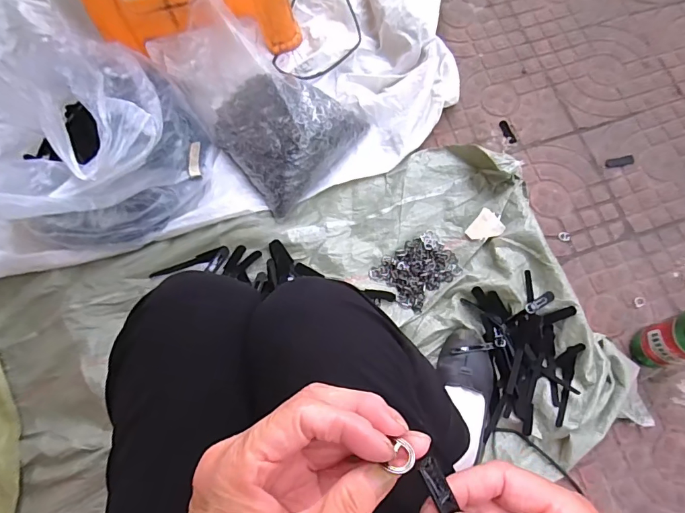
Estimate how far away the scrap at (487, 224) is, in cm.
78.3
